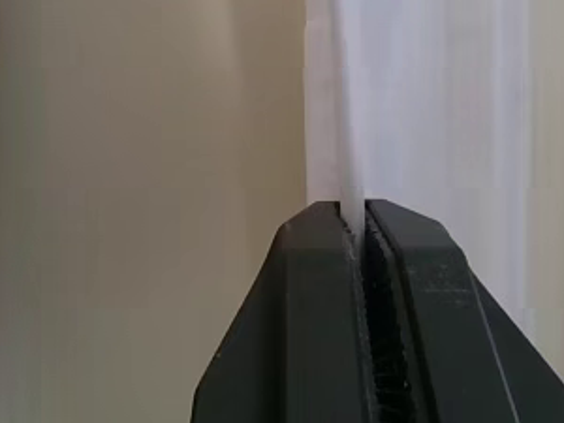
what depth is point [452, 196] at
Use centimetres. Approximately 14.6 cm.
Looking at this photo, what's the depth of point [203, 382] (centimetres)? Approximately 6.6 cm.
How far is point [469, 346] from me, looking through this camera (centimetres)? Approximately 6.7 cm.
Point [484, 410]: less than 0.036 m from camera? No.
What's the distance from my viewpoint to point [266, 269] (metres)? Approximately 0.077 m.
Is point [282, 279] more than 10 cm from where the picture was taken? No.
